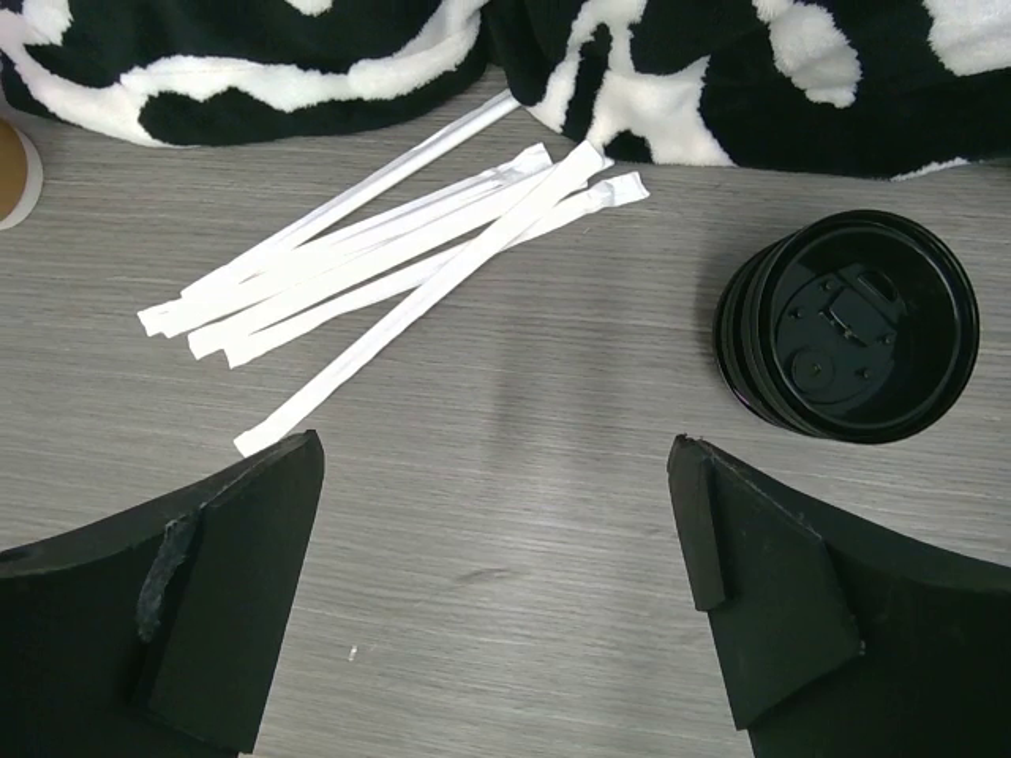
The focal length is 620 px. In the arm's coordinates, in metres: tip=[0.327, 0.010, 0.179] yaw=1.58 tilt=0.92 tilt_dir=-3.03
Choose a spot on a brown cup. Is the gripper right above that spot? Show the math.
Brown cup: pixel (19, 158)
Where the gripper would land: (546, 425)
Offset right in the picture ≈ -0.286 m
Offset up in the picture ≈ 0.144 m
Picture right, in the arm's axes = (cos(yaw), sin(yaw)) = (cos(1.58), sin(1.58)) = (-0.009, 1.000)
Picture up, in the arm's axes = (-sin(yaw), cos(yaw)) = (-1.000, -0.009)
Move = offset right * picture right + offset up * picture up = -0.286 * (-0.009, 1.000) + 0.144 * (-1.000, -0.009) = (-0.141, -0.287) m
Goal = tip + move = (0.327, 0.010) + (-0.141, -0.287) = (0.186, -0.277) m
Length of the move = sqrt((-0.141)^2 + (-0.287)^2) = 0.320 m
Lined up (within 0.02 m)? 0.320 >= 0.02, so no
